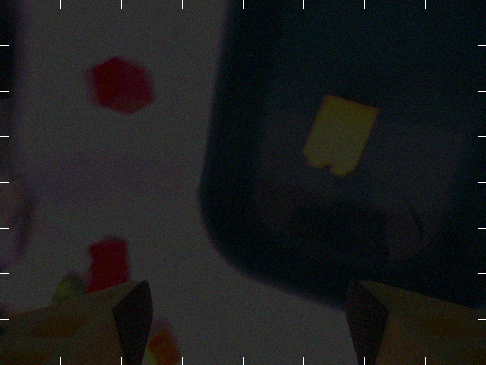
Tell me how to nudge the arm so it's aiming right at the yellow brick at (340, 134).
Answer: right by 57 mm and up by 19 mm
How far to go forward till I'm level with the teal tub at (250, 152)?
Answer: roughly 148 mm
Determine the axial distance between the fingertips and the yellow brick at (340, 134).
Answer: roughly 109 mm
